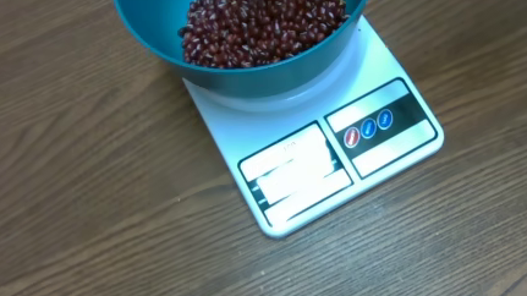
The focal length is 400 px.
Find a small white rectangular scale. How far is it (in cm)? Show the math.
Location: (316, 141)
Edge pixels: (226, 163), (402, 68)
Apparent span = √((402 - 226)² + (163 - 68)²) = 200 px
Actual span ≈ 15.1 cm
Distance = focal length · actual span / apparent span = 400 · 15.1 / 200 = 30.2 cm
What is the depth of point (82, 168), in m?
0.322
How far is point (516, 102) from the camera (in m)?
0.313
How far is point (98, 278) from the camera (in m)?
0.294
